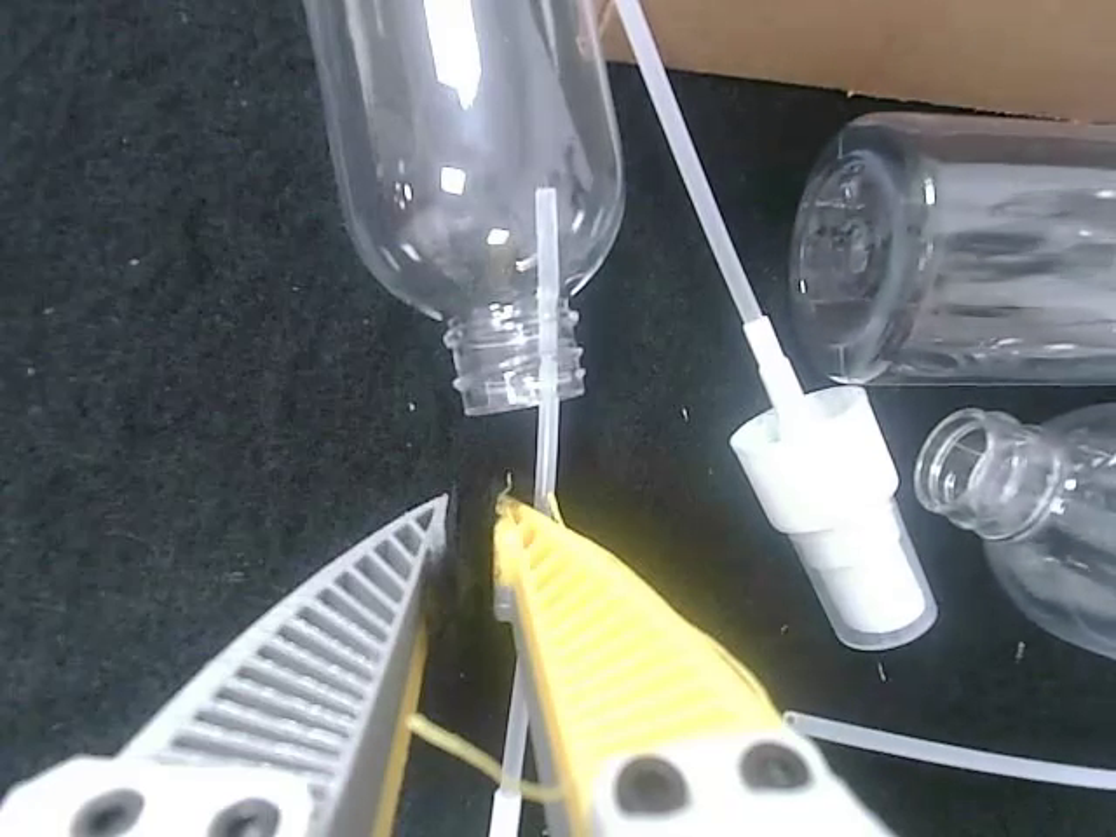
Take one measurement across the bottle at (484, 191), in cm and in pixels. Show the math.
Real size ~ 4.2 cm
Edge pixels: (346, 216), (620, 167)
Size in the image = sqrt((620 - 346)**2 + (216 - 167)**2) = 278 px
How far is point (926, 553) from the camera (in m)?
0.151
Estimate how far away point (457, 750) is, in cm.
13.9
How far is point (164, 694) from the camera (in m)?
0.136
